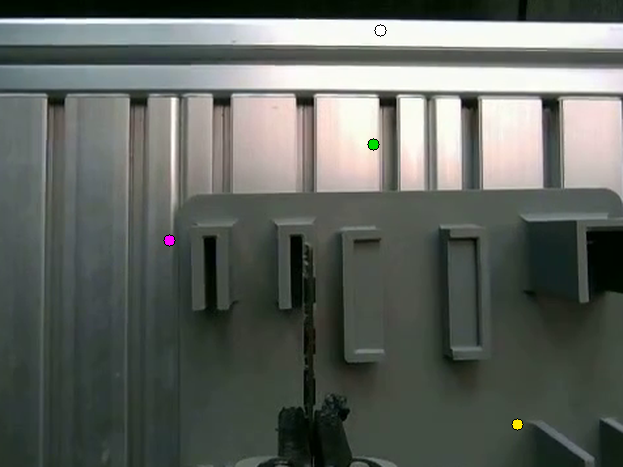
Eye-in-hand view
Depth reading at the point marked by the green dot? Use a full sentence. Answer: The point marked by the green dot sits 9.8 inches from the camera.
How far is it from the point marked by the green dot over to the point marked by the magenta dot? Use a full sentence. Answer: Between the point marked by the green dot and the point marked by the magenta dot, the distance is 4.2 inches.
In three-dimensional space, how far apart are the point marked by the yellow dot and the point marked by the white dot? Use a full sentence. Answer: distance from the point marked by the yellow dot to the point marked by the white dot is roughly 7.7 inches
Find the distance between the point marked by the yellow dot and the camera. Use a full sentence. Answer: The point marked by the yellow dot lies at roughly 9.9 inches from the camera.
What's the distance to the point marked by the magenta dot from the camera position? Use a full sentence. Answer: From the viewpoint of this photo, the point marked by the magenta dot is 9.4 inches away.
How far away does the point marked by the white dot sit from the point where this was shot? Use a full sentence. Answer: From where the picture was taken, the point marked by the white dot is about 9.7 inches away.
